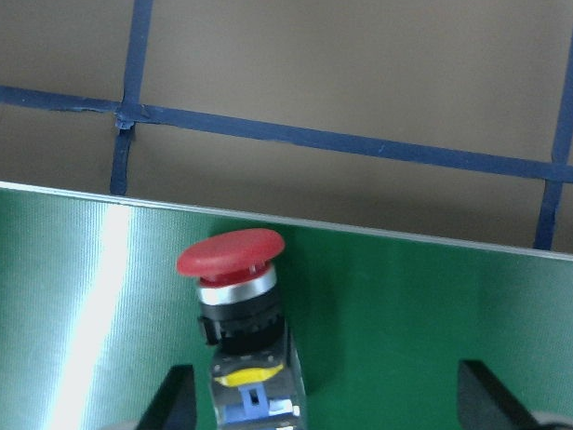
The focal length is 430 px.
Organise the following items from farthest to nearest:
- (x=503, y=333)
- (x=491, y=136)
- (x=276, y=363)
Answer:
(x=491, y=136) → (x=503, y=333) → (x=276, y=363)

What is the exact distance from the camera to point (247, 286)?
15.7 cm

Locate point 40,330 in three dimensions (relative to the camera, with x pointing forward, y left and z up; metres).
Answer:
(0.183, 0.104, -0.049)

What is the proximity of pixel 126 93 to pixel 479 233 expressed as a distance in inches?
8.39

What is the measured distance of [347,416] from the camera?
0.181 metres

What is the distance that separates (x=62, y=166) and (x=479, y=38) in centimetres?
24.3

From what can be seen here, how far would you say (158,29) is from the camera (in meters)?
0.237

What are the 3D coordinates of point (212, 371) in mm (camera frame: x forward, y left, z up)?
(159, 27, -58)

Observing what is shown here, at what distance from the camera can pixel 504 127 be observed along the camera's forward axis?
23.7cm

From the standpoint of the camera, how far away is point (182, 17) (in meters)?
0.236

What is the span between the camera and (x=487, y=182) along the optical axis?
0.788 feet

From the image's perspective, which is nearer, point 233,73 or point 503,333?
point 503,333

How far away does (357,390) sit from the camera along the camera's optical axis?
18.1cm

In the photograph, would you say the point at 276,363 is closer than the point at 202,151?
Yes

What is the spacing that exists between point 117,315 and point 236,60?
5.76 inches

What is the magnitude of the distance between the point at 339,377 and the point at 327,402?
12 mm

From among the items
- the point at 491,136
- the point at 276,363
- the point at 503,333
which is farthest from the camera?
the point at 491,136

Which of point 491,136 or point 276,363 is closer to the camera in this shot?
point 276,363

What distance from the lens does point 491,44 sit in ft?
0.768

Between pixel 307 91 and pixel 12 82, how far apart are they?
0.541 feet

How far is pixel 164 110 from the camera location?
0.788 ft

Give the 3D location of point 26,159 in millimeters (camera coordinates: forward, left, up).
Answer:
(244, 147, 31)

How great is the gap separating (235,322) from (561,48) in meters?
0.229
